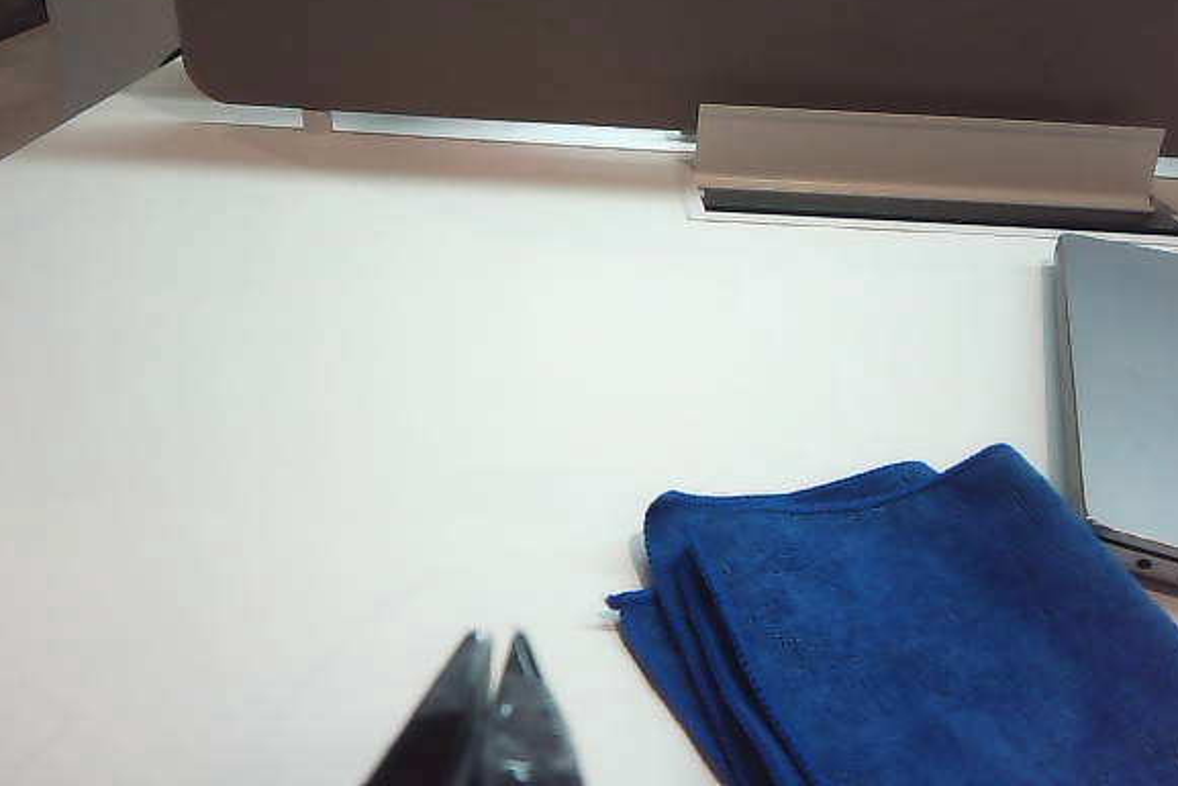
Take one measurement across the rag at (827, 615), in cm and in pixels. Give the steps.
Real size: about 17.4 cm
Edge pixels: (619, 615), (1168, 615)
Size in the image = 1168 - 619 = 549 px
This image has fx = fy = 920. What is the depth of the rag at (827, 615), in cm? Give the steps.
Distance = focal length * real size / size in the image = 920 * 17.4 / 549 = 29.2 cm
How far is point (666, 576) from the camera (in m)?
0.320
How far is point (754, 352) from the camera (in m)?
0.488
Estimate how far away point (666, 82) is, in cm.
75.3
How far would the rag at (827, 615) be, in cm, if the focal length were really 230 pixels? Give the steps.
Distance = focal length * real size / size in the image = 230 * 17.4 / 549 = 7.3 cm
